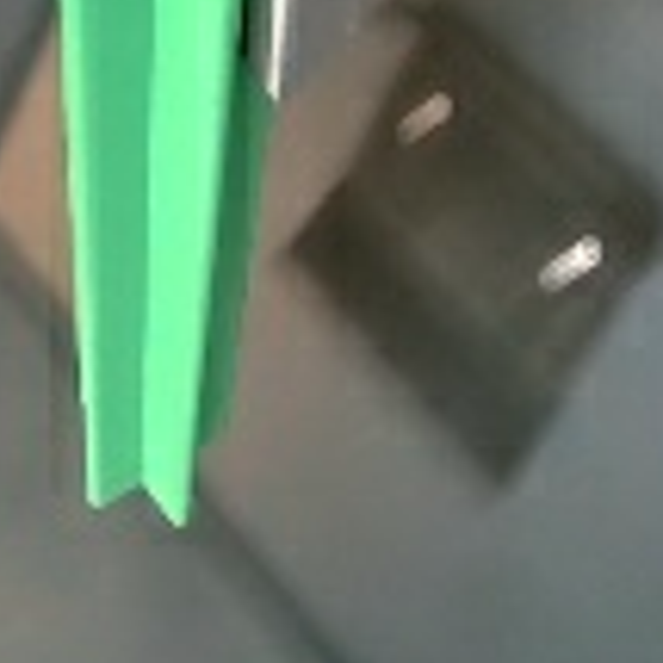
Query: From the camera, how far is the spot at pixel (467, 244) in cm? Round it.
Result: 43 centimeters
Query: From the camera, how far is the spot at pixel (356, 622) in cm? Round it.
Result: 49 centimeters
Query: From the camera, how far is the spot at pixel (362, 52) in cm? Round it.
Result: 44 centimeters
Query: From the camera, how far is the spot at pixel (653, 133) in cm? Round it.
Result: 41 centimeters
Query: From the camera, how far is the spot at pixel (300, 628) in cm? Round it.
Result: 50 centimeters
Query: From the camera, how far is the spot at pixel (288, 492) in cm? Round it.
Result: 49 centimeters
Query: Along the viewing direction, how far away is the spot at pixel (362, 213) in cm? Round it.
Result: 44 centimeters
